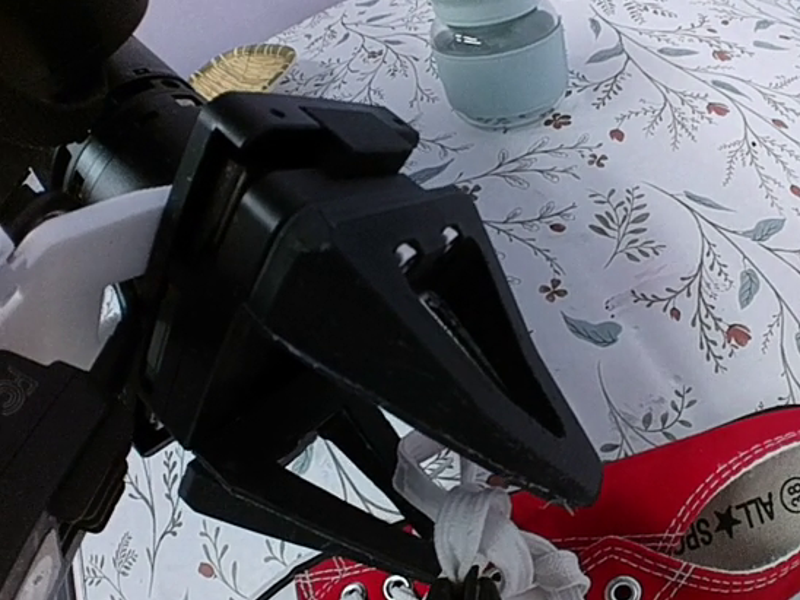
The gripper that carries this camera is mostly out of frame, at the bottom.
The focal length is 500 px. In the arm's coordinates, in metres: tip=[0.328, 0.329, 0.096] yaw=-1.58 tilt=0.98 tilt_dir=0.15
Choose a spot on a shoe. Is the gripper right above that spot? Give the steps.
Shoe: at (710, 527)
Going straight down, the gripper lands at: (518, 598)
Offset right in the picture ~ 0.070 m
Offset up in the picture ~ 0.017 m
Picture right, in the arm's axes = (cos(yaw), sin(yaw)) = (cos(-1.58), sin(-1.58)) = (-0.009, -1.000)
Picture up, in the arm's axes = (-sin(yaw), cos(yaw)) = (1.000, -0.009)
Move = offset right * picture right + offset up * picture up = 0.070 * (-0.009, -1.000) + 0.017 * (1.000, -0.009) = (0.016, -0.070) m
Goal = tip + move = (0.328, 0.329) + (0.016, -0.070) = (0.344, 0.259) m
Length of the move = sqrt(0.016**2 + (-0.070)**2) = 0.072 m
Lined up (within 0.02 m)? 0.072 >= 0.02, so no
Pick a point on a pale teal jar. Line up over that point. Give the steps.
Pale teal jar: at (500, 45)
Going straight down, the gripper lands at: (518, 598)
Offset right in the picture ~ 0.021 m (measured in the arm's xy plane; from this camera angle, the point appears left of the landing spot)
Offset up in the picture ~ 0.259 m
Picture right, in the arm's axes = (cos(yaw), sin(yaw)) = (cos(-1.58), sin(-1.58)) = (-0.009, -1.000)
Picture up, in the arm's axes = (-sin(yaw), cos(yaw)) = (1.000, -0.009)
Move = offset right * picture right + offset up * picture up = 0.021 * (-0.009, -1.000) + 0.259 * (1.000, -0.009) = (0.259, -0.023) m
Goal = tip + move = (0.328, 0.329) + (0.259, -0.023) = (0.587, 0.306) m
Length of the move = sqrt(0.259**2 + (-0.023)**2) = 0.260 m
Already lined up (within 0.02 m)? 0.260 >= 0.02, so no
